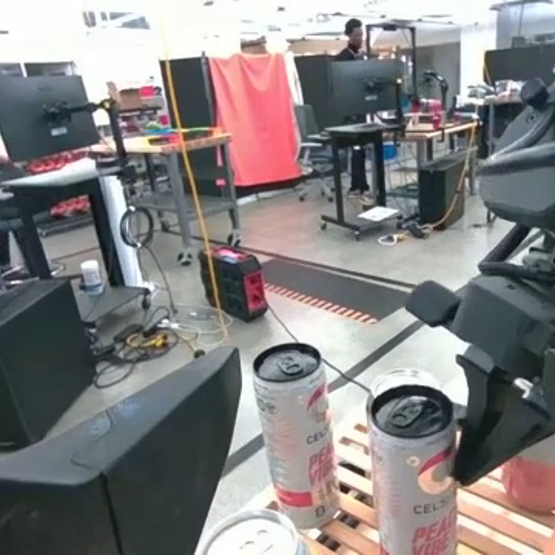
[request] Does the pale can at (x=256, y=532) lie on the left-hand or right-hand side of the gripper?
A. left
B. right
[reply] A.
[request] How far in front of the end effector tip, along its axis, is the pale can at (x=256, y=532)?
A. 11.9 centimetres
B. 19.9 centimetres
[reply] A.
